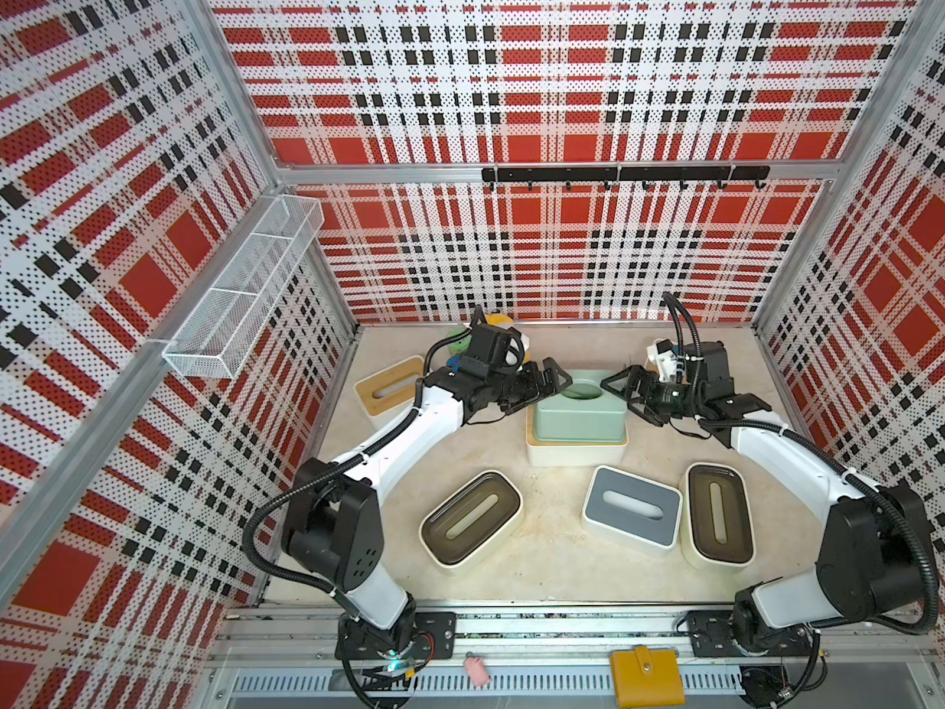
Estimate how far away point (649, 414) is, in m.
0.776
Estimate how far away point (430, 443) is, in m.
0.559
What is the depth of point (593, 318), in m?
1.286
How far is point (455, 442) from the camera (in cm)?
100.0
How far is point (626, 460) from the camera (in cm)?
95.4
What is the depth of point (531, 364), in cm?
74.7
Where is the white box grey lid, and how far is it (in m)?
(621, 509), 0.874 m
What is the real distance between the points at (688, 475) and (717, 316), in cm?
57.5
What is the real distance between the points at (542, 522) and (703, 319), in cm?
75.6
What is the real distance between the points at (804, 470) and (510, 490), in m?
0.517
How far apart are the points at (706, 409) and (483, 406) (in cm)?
33.7
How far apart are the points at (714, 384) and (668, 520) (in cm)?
30.6
